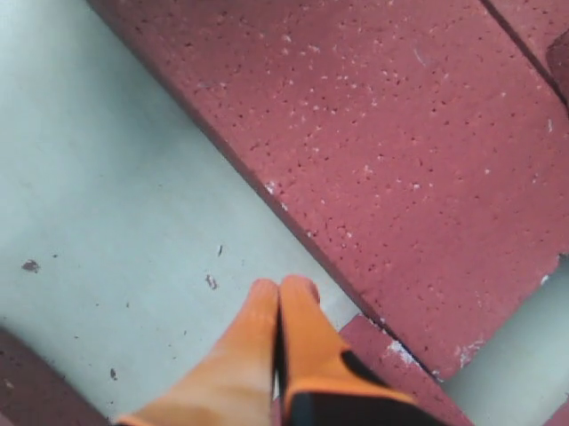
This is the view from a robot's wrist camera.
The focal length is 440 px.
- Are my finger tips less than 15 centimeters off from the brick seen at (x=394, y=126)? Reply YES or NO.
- YES.
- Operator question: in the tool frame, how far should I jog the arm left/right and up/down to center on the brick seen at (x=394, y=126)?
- Right: 4.5 centimeters; up: 3.6 centimeters.
